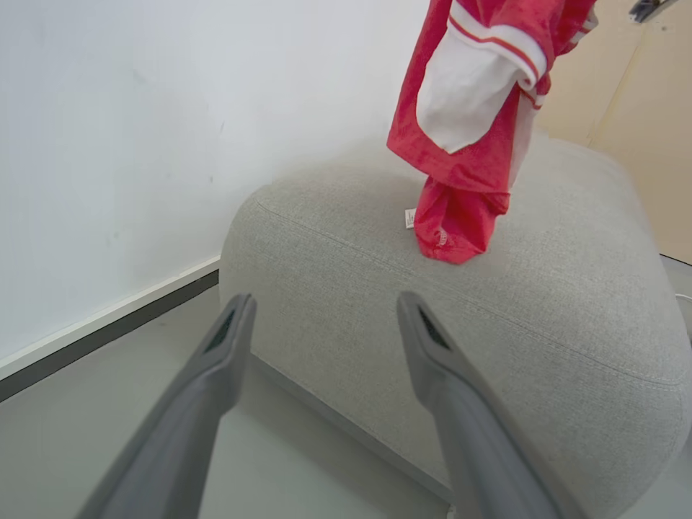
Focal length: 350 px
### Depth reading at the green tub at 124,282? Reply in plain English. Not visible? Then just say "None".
None

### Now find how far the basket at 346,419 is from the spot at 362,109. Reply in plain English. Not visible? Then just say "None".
None

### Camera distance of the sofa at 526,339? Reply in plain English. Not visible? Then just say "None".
The sofa at 526,339 sits about 329 millimeters away.

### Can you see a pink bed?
No.

